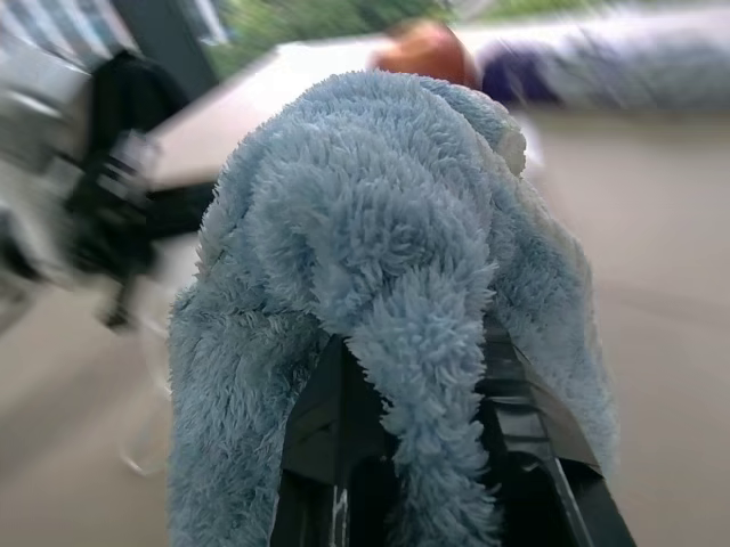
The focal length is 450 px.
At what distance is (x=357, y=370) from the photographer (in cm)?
6.5

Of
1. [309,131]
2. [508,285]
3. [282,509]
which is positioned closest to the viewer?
[282,509]

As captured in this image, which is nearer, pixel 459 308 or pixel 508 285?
pixel 459 308

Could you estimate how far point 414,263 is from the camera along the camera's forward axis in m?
0.065

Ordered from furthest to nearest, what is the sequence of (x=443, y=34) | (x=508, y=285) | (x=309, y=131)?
(x=443, y=34), (x=508, y=285), (x=309, y=131)

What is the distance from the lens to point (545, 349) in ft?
0.344

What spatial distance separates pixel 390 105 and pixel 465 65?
0.387 meters

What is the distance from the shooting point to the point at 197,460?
0.290ft

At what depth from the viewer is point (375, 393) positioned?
6.3 centimetres

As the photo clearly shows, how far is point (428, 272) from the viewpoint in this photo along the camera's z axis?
6.5 cm

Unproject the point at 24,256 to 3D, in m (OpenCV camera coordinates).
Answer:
(-0.177, -0.008, 0.239)

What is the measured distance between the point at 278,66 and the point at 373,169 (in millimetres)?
837

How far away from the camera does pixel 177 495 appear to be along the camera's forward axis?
89mm

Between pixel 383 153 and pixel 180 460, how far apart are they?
0.071m

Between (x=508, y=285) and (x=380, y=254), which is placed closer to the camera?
(x=380, y=254)

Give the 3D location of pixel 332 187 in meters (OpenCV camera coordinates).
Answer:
(-0.004, -0.013, 0.069)

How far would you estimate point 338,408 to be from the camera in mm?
60

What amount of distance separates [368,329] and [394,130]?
1.45 inches

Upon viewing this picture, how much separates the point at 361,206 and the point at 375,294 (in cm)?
1.3

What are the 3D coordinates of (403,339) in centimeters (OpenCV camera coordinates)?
(0.6, 0.9, 6.2)

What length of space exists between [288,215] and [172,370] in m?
0.051

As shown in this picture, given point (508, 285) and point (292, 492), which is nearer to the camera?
point (292, 492)

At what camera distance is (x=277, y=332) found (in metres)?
0.087
